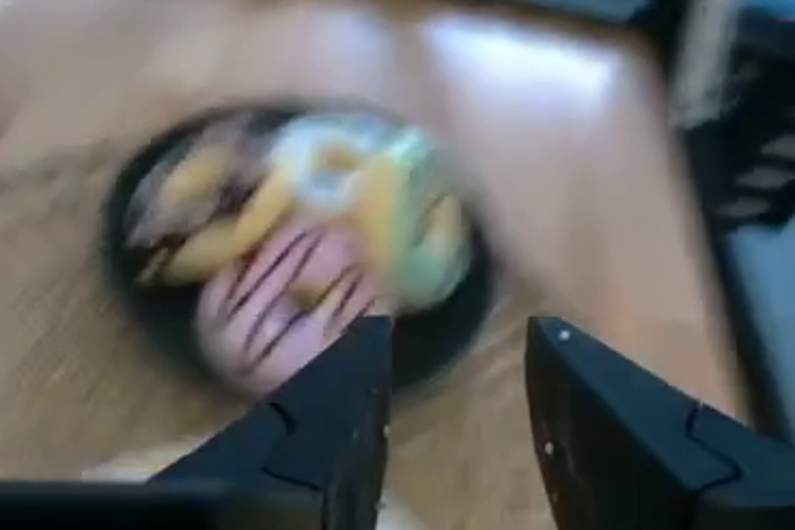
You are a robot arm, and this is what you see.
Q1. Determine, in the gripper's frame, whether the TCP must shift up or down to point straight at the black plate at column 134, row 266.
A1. Move the gripper down.

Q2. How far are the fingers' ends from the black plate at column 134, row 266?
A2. I'd put it at 9.3 inches.

